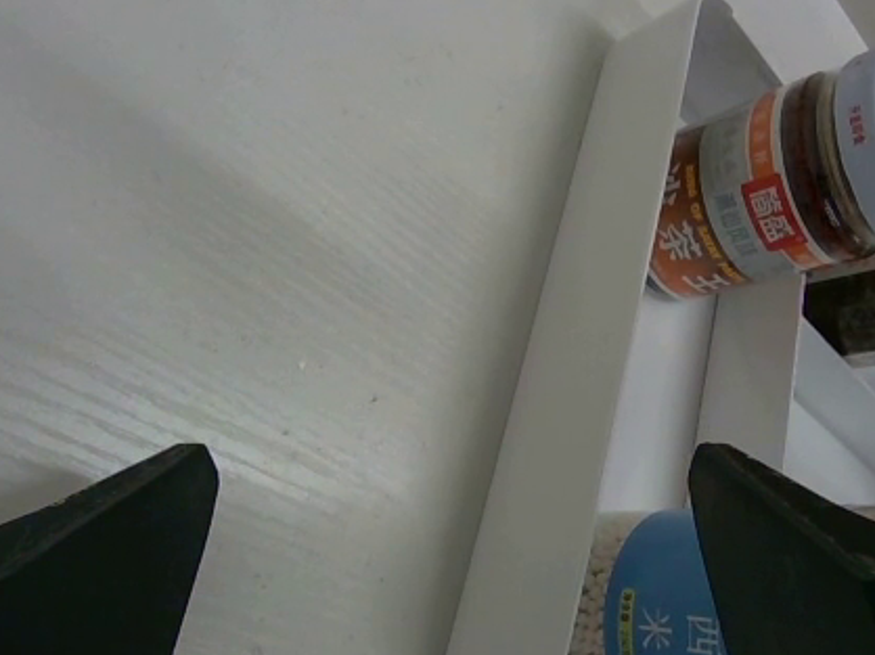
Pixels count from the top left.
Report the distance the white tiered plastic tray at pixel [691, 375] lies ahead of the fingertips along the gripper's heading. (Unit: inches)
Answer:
4.6 in.
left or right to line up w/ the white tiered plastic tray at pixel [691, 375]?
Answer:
Right.
